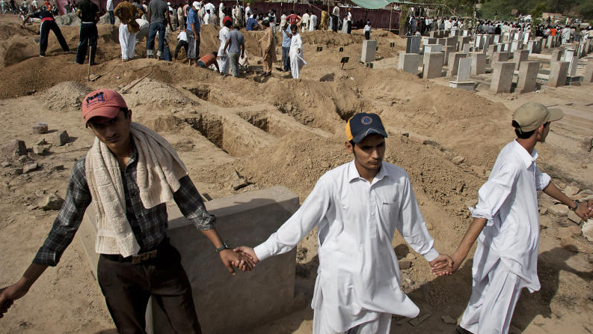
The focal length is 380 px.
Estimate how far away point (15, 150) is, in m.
5.45
